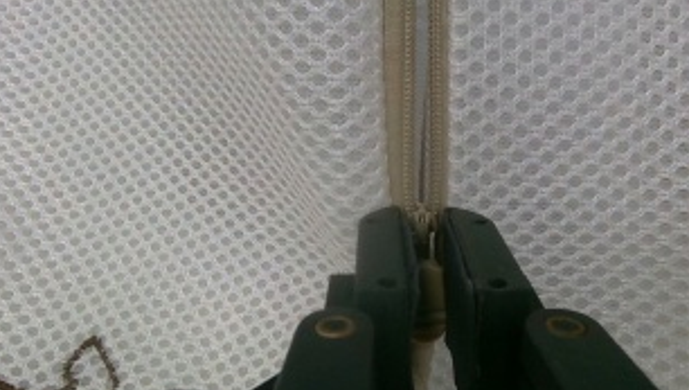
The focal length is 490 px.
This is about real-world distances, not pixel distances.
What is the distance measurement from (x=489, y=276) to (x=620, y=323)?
0.055 metres

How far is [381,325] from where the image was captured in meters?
0.074

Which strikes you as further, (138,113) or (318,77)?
(138,113)

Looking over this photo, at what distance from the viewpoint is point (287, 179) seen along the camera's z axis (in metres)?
0.126

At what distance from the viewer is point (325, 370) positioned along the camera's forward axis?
62 mm

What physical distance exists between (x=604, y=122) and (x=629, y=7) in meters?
0.026

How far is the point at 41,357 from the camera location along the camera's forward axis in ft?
0.420

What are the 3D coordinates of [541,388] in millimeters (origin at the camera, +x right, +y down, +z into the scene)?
(26, 26, 62)

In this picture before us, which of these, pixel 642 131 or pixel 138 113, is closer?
pixel 642 131

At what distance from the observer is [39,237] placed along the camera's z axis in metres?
0.141

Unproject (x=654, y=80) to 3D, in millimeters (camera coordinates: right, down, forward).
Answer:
(72, -27, 109)

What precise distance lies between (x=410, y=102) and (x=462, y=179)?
0.022 metres

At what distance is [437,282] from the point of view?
9.4cm

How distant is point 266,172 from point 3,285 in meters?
0.079

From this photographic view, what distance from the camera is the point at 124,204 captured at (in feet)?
0.439

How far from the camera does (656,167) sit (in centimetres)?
10.7

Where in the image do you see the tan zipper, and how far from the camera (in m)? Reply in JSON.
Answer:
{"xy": [415, 84], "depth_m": 0.107}
